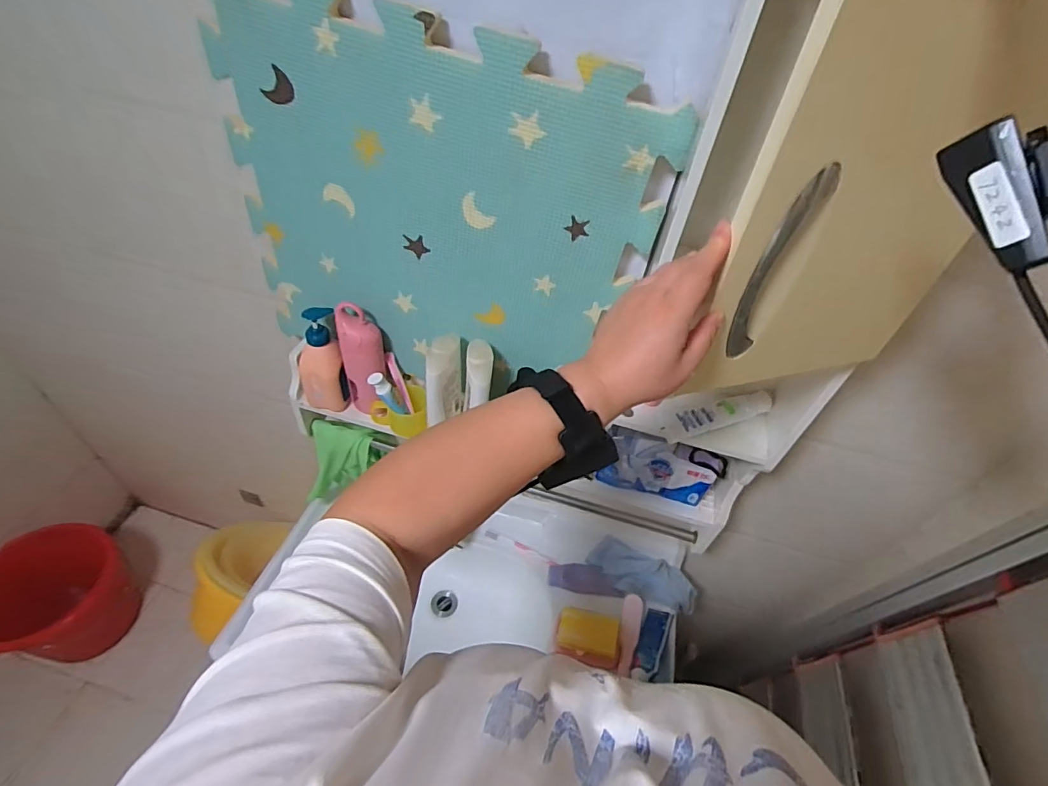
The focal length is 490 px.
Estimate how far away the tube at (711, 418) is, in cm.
70.6
